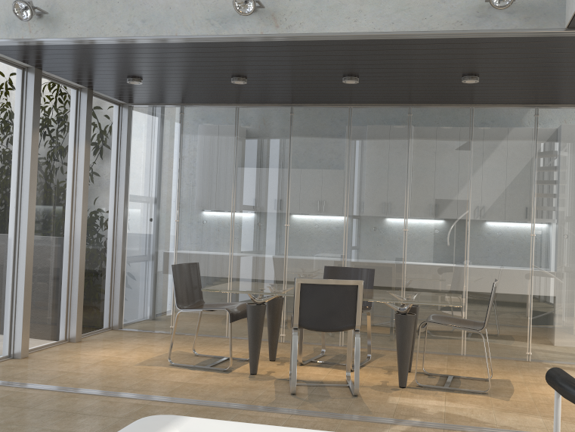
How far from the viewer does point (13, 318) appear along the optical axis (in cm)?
632

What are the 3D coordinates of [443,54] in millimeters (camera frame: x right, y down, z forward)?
(1201, -1248, 5117)

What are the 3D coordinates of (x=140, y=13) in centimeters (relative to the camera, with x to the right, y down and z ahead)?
(-110, -152, 508)

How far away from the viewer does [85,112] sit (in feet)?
23.7

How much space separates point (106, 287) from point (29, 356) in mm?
1670

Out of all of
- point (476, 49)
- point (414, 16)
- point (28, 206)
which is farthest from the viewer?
point (28, 206)

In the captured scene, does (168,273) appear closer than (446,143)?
No

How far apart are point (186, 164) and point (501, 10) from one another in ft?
14.5

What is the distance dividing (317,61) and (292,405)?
2.75 metres

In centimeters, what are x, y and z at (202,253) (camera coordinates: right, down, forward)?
(-98, 44, 785)

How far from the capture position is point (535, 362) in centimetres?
691

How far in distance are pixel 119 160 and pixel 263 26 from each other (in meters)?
3.81

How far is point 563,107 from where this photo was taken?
22.8ft

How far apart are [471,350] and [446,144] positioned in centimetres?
223

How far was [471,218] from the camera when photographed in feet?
23.4

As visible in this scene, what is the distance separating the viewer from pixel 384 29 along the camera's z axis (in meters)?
4.63

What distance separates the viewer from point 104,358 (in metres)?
6.45

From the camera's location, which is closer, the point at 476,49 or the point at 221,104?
the point at 476,49

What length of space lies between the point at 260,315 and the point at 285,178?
7.09ft

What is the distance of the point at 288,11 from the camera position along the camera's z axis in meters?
4.80

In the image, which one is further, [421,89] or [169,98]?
[169,98]

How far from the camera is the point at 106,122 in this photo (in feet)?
25.8

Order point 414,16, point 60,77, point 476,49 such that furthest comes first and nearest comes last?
point 60,77 > point 476,49 > point 414,16
